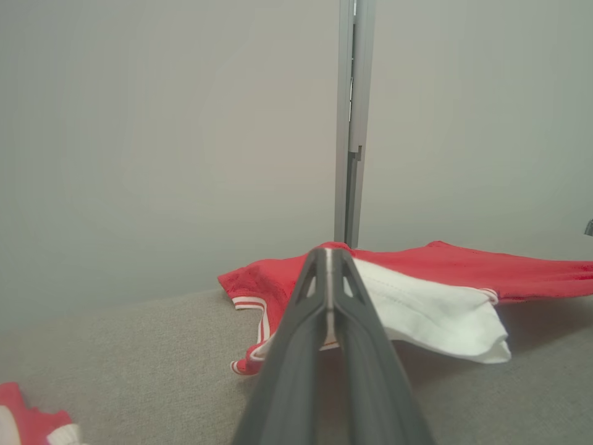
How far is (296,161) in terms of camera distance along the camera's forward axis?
0.64 meters

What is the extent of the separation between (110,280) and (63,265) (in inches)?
3.17

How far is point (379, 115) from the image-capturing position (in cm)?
65.5

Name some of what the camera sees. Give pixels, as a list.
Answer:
- garment (433, 297)

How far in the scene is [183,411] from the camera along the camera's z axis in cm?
22.6

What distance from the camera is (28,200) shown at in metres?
0.55

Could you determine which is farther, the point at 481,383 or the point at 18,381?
the point at 18,381

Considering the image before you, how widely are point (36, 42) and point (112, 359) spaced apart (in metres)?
0.49

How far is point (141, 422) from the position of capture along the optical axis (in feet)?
0.72

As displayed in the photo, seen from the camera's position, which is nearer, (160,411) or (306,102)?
(160,411)

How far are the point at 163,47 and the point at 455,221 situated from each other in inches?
30.38

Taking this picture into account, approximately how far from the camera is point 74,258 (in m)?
0.60

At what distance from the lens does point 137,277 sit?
64.2 cm

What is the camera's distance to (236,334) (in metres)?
0.30

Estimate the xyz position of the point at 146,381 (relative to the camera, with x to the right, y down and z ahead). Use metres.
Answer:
(-0.124, 0.132, 0.257)

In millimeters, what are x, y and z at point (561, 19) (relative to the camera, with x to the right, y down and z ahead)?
(640, -500, 652)

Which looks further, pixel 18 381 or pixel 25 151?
pixel 25 151

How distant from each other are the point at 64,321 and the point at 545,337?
0.52m
